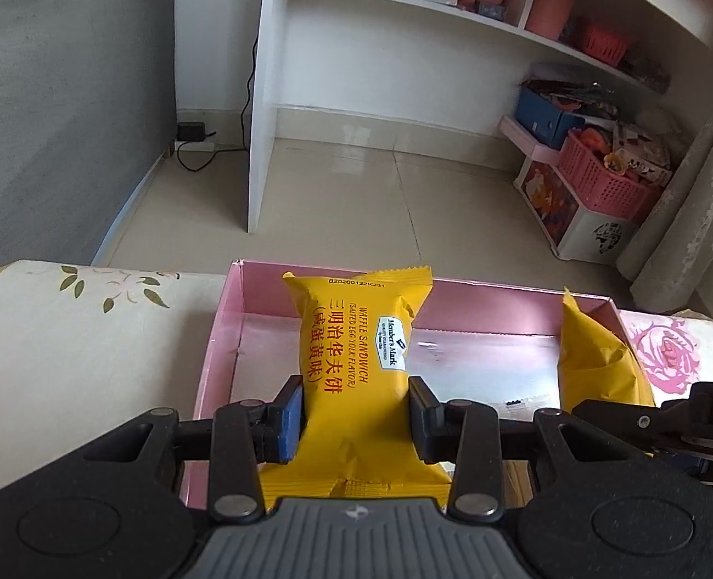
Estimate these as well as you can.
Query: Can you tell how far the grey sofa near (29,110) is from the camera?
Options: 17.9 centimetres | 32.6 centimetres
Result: 32.6 centimetres
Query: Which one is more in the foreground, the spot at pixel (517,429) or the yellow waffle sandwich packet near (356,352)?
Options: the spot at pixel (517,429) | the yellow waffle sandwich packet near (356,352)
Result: the spot at pixel (517,429)
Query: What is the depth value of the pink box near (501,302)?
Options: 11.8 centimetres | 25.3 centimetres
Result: 25.3 centimetres
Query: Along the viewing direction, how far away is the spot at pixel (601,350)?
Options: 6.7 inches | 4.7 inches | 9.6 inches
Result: 6.7 inches
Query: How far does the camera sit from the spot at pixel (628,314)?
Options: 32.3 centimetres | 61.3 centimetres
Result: 32.3 centimetres
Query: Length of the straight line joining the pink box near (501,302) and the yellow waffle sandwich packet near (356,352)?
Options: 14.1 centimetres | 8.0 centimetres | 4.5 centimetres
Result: 14.1 centimetres
